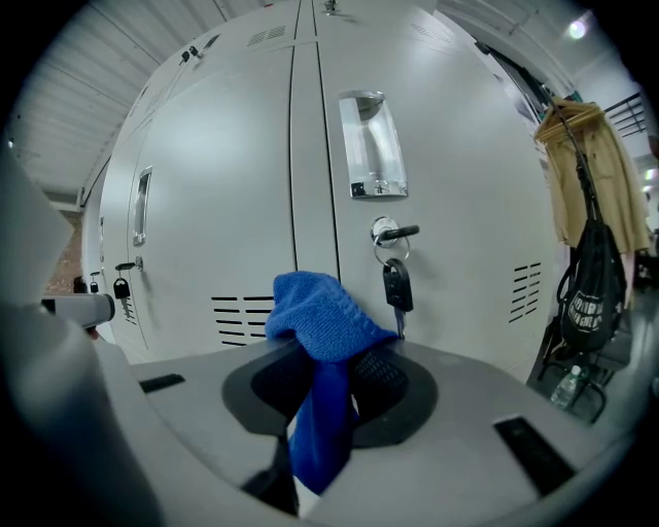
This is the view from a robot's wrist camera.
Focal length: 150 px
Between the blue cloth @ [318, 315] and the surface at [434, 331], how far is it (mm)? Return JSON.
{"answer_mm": 105}
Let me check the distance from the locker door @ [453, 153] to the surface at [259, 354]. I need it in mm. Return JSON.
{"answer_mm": 201}
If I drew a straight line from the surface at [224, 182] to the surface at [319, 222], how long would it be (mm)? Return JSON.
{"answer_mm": 96}
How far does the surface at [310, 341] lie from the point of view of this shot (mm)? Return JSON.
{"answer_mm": 79}
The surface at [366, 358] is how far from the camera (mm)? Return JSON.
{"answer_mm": 75}
